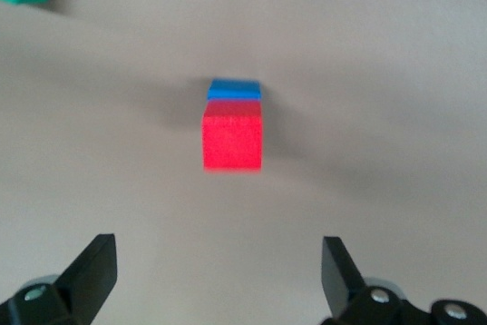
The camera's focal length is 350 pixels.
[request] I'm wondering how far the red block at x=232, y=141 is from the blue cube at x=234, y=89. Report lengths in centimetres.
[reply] 6.6 cm.
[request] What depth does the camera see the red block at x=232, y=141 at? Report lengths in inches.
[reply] 11.3 in.
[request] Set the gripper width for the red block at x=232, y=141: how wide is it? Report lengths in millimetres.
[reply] 48 mm.
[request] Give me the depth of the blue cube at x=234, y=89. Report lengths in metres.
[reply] 0.335 m.
